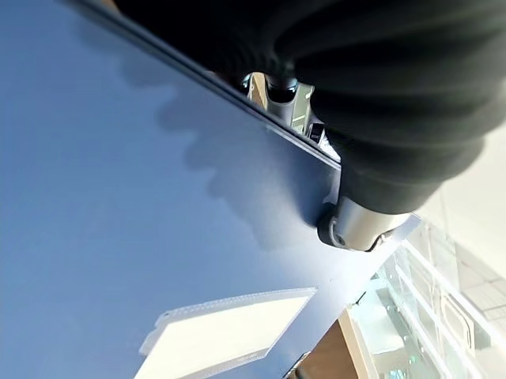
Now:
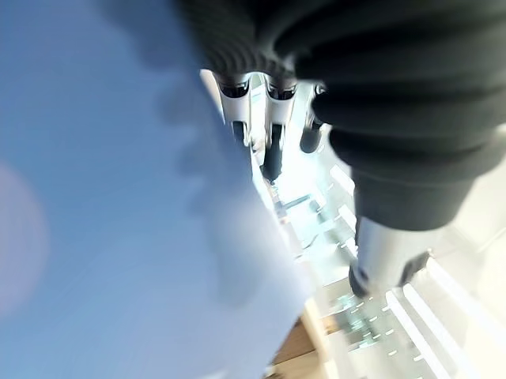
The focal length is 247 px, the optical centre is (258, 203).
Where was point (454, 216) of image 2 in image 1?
moved
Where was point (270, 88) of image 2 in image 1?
on the gripper
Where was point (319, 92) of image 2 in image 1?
on the gripper
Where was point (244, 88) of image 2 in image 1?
on the gripper
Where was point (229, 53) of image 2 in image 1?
on the gripper
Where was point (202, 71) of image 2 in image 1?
moved
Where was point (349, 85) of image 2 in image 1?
on the gripper
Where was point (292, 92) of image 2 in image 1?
on the gripper
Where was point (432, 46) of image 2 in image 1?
on the gripper
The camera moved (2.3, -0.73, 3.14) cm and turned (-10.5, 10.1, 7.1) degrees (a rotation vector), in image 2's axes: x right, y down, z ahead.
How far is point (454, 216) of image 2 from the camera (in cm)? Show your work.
Same point in image 1: it moved, so can't triangulate
Depth by eye: about 6.0 cm
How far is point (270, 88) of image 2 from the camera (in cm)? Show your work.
Same point in image 1: it moves with the camera, so can't triangulate
Depth by eye: about 13.0 cm
